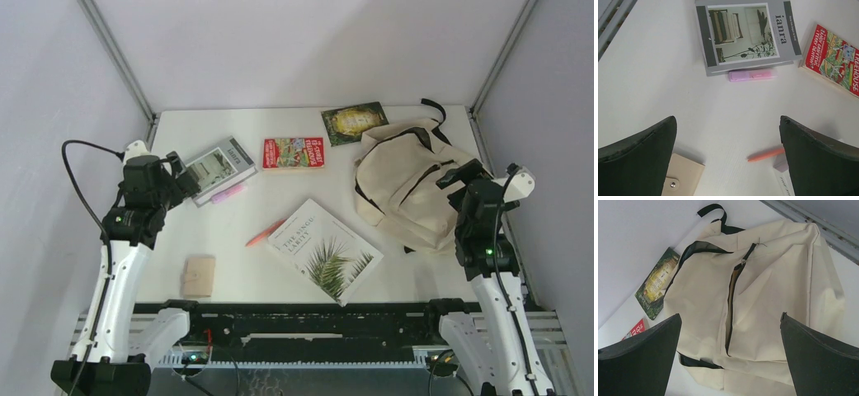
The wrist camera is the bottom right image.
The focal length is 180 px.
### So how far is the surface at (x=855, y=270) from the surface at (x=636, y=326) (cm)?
~62 cm

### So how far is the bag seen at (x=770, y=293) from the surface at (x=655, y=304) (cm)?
~39 cm

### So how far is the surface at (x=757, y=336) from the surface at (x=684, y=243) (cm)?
~43 cm

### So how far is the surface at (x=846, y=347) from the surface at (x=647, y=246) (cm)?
~63 cm

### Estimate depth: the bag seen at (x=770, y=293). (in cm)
~35 cm

